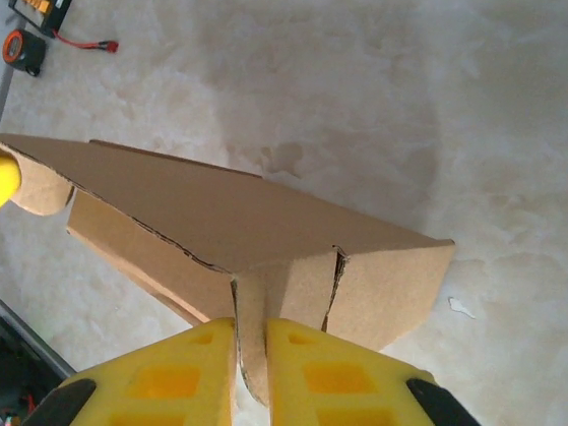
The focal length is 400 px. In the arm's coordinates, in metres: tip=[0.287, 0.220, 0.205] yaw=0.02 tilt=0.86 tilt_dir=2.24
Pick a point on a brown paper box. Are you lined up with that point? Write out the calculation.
Brown paper box: pixel (361, 263)
Spot straight below the gripper: (332, 317)
Gap right in the picture ≈ 0.009 m
Gap up in the picture ≈ 0.017 m
Picture right, in the arm's axes = (cos(yaw), sin(yaw)) = (cos(0.02), sin(0.02)) = (1.000, 0.020)
Picture up, in the arm's axes = (-sin(yaw), cos(yaw)) = (-0.020, 1.000)
Move = gap right × picture right + gap up × picture up = 0.009 × (1.000, 0.020) + 0.017 × (-0.020, 1.000) = (0.009, 0.017) m
Goal = tip + move = (0.287, 0.220) + (0.009, 0.017) = (0.296, 0.237) m
Length of the move = √(0.009² + 0.017²) = 0.019 m
Lined up (within 0.02 m)? 0.019 < 0.02, so yes
